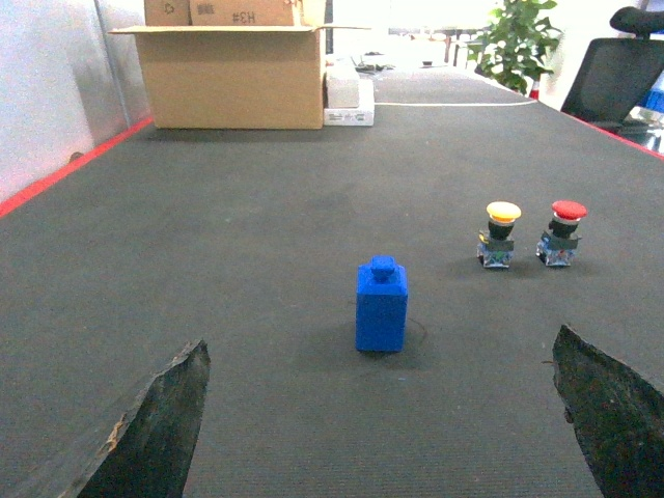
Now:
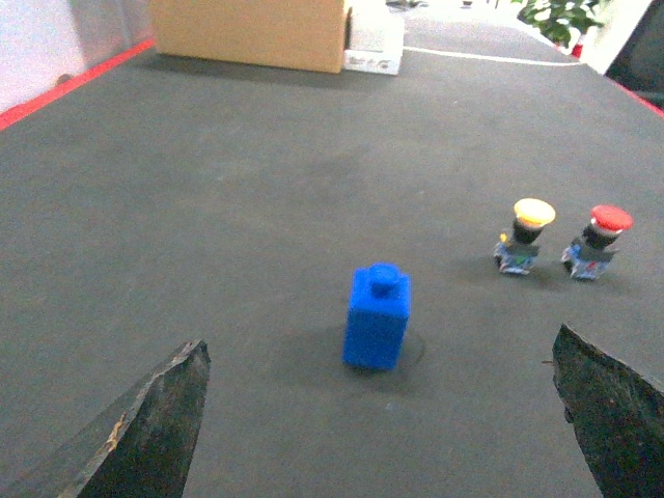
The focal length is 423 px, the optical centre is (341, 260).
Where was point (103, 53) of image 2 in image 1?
[107, 132]
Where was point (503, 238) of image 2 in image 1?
[481, 238]
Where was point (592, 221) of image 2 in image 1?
[555, 214]
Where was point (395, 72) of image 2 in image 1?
[371, 123]
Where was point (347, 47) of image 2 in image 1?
[326, 106]
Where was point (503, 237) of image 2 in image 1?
[481, 237]
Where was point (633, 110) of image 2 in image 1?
[585, 134]
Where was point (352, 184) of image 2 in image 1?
[344, 213]
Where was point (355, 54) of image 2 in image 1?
[333, 111]
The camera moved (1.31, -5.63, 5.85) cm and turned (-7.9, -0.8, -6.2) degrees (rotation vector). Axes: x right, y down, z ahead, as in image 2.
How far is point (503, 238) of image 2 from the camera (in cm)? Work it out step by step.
Match in image 1: (481, 238)
Lens distortion: small
With the camera's turn undone = (481, 238) rotated by (7.9, 0.8, 6.2) degrees = (494, 195)
Parallax in y = 195 − 238 = -43 px
Pixels from centre = 195 − 260 = -65 px
Depth = (focal length × move down − pixels from centre × move ahead) ÷ parallax = (423 × (-5.63) − (-65) × 5.85) ÷ (-43) = (-2381.49 − (-380.25)) ÷ (-43) = -2001.24 ÷ (-43) = 46.5 cm
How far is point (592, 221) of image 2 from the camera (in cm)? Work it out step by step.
Match in image 1: (555, 214)
Lens distortion: small
With the camera's turn undone = (555, 214) rotated by (7.9, 0.8, 6.2) degrees = (574, 178)
Parallax in y = 178 − 221 = -43 px
Pixels from centre = 178 − 260 = -82 px
Depth = (focal length × move down − pixels from centre × move ahead) ÷ parallax = (423 × (-5.63) − (-82) × 5.85) ÷ (-43) = (-2381.49 − (-479.7)) ÷ (-43) = -1901.79 ÷ (-43) = 44.2 cm
